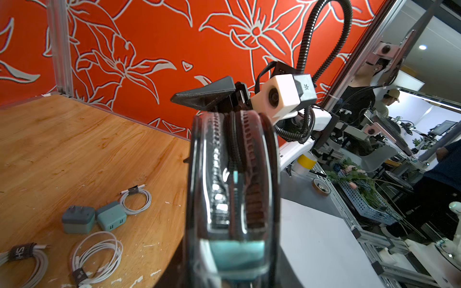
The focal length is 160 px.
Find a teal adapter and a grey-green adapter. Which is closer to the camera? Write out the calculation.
Teal adapter: at (111, 219), depth ≈ 32.9 cm
Grey-green adapter: at (78, 219), depth ≈ 29.3 cm
Depths: 29.3 < 32.9
Closer: grey-green adapter
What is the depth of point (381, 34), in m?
0.556
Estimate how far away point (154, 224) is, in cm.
37.4
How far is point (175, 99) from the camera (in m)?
0.193
